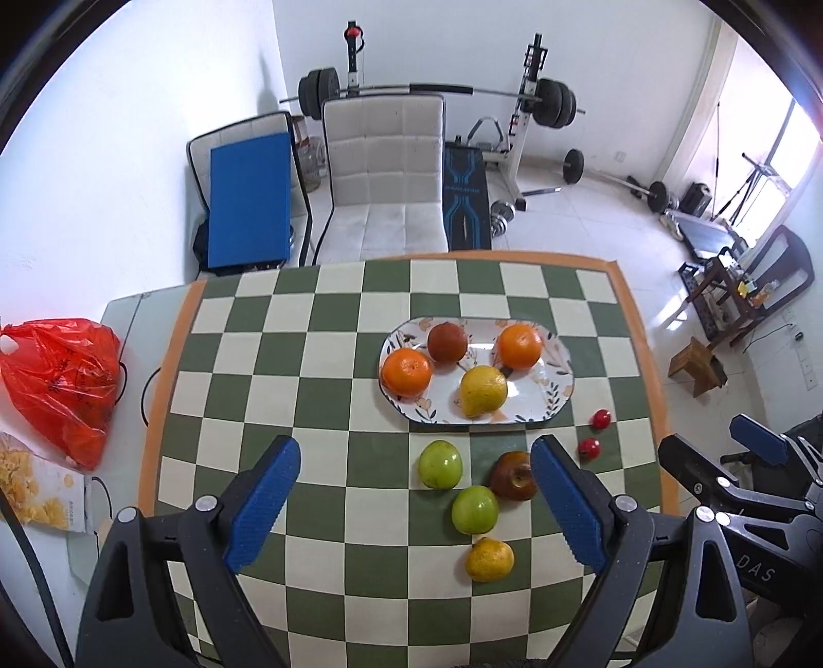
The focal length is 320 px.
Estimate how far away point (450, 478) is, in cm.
34.0
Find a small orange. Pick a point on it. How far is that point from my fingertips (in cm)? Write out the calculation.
Where the fingertips would meet: at (413, 430), depth ≈ 13.1 cm
Small orange: at (407, 369), depth ≈ 38.5 cm
Ahead = object depth − fingertip depth = 38.5 − 13.1 = 25.4 cm
Right of the fingertips ≈ -0.8 cm
Down from the fingertips ≈ -0.9 cm
Straight-line distance = √(ahead² + right² + down²) = √(25.4² + (-0.8)² + (-0.9)²) = 25.4 cm
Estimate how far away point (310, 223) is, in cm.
107.6
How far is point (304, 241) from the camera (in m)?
1.003
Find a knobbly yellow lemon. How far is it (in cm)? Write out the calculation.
Pixel: (484, 390)
Edges: (460, 397), (506, 382)
Size in the image = √((506 − 460)² + (397 − 382)²) = 48 px
Physical size ≈ 6.0 cm
Depth = focal length × physical size ÷ size in the image = 320 × 6.0 ÷ 48 = 40.0 cm
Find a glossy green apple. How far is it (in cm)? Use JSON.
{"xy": [476, 508], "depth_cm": 31.8}
